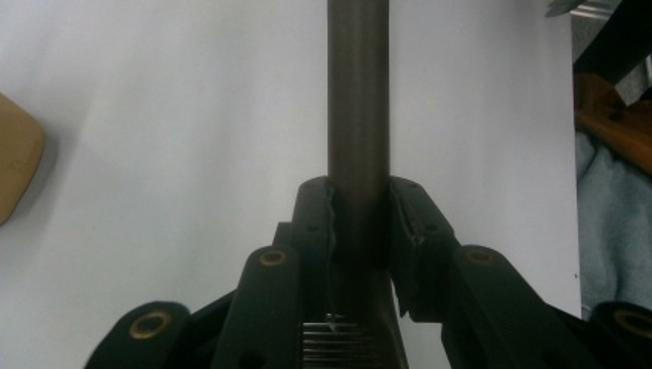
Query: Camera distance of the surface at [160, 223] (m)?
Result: 0.182 metres
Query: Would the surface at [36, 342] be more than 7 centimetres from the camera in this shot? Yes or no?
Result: yes
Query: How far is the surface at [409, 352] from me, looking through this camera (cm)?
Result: 17.3 centimetres
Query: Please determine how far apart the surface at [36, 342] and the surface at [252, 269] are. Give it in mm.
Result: 172 millimetres
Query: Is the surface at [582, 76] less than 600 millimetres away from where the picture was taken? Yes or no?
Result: yes
